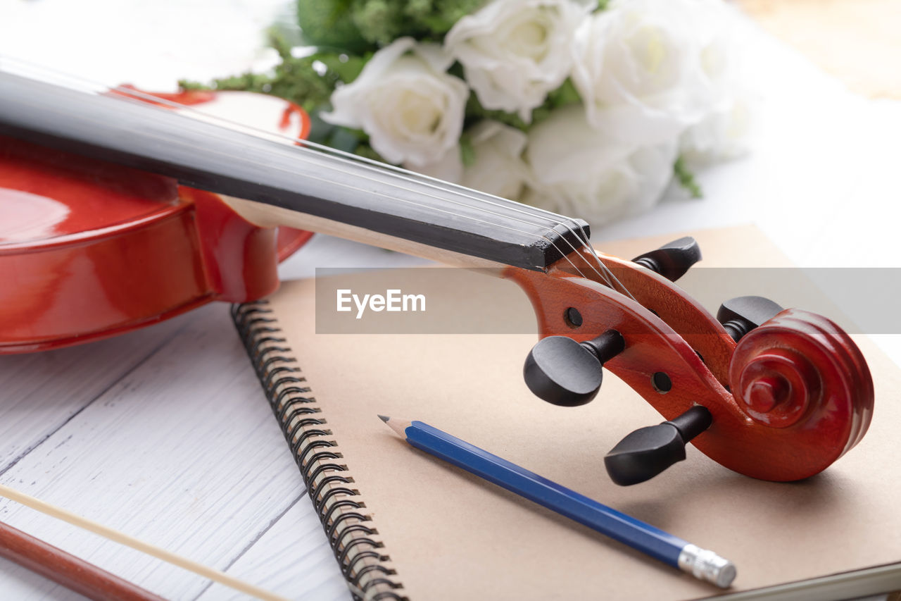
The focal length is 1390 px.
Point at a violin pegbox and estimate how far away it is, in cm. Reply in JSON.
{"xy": [698, 366], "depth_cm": 38.1}
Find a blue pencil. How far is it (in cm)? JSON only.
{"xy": [568, 502], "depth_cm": 37.8}
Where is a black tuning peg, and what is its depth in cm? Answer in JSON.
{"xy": [654, 447], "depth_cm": 36.2}
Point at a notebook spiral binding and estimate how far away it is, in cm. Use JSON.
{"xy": [315, 457], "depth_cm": 41.0}
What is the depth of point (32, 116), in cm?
49.4
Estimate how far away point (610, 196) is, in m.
0.55
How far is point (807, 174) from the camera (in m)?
0.60
